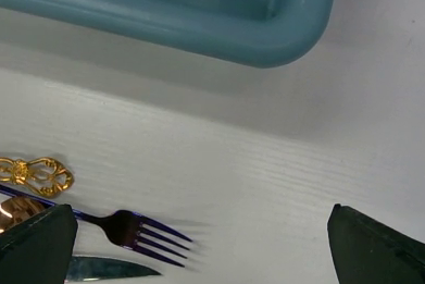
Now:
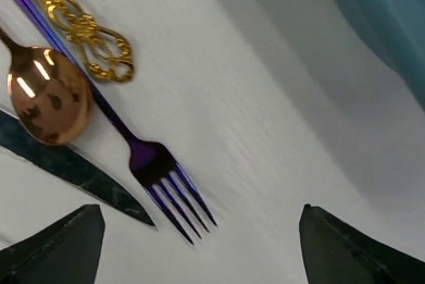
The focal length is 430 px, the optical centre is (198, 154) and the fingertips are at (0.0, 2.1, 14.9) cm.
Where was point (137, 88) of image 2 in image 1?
[81, 184]
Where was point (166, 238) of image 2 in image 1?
[172, 276]
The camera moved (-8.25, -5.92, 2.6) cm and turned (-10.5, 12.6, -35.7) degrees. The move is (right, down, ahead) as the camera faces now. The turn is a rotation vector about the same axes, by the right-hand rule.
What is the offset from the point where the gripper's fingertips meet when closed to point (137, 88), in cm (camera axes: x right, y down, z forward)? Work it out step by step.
In image 1: (81, 184)
Lens distortion: small
Corrected for the turn = (81, 184) rotated by (10.5, -12.6, 35.7) degrees = (4, -4)
Disparity in x = 4 - 137 = -133 px
Pixels from centre = 4 - 198 = -194 px
Depth = (focal length · move right - pixels from centre · move ahead) / disparity = (430 · (-8.25) - (-194) · 2.6) / (-133) = (-3547.5 - (-504.4)) / (-133) = -3043.1 / (-133) = 22.9 cm
Right of the camera = (x - centre x) · depth / focal length = (137 - 198) · 22.9 / 430 = -3.2 cm
Down from the camera = (y - centre y) · depth / focal length = (88 - 154) · 22.9 / 430 = -3.5 cm
Offset = (right, down, depth) - fingertips = (-3.2, -3.5, 22.9) - (0.0, 2.1, 14.9) = (-3.2, -5.6, 8.0) cm
If I closed now, would that point be between the fingertips? no
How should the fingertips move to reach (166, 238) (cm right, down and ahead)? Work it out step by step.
In image 1: (172, 276)
Lens distortion: small
Corrected for the turn = (172, 276) rotated by (10.5, -12.6, 35.7) degrees = (37, 135)
Disparity in x = 37 - 166 = -129 px
Pixels from centre = 37 - 198 = -161 px
Depth = (focal length · move right - pixels from centre · move ahead) / disparity = (430 · (-8.25) - (-161) · 2.6) / (-129) = (-3547.5 - (-418.6)) / (-129) = -3128.9 / (-129) = 24.3 cm
Right of the camera = (x - centre x) · depth / focal length = (166 - 198) · 24.3 / 430 = -1.8 cm
Down from the camera = (y - centre y) · depth / focal length = (238 - 154) · 24.3 / 430 = 4.7 cm
Offset = (right, down, depth) - fingertips = (-1.8, 4.7, 24.3) - (0.0, 2.1, 14.9) = (-1.8, 2.6, 9.4) cm
If I closed now, would that point be between the fingertips? no
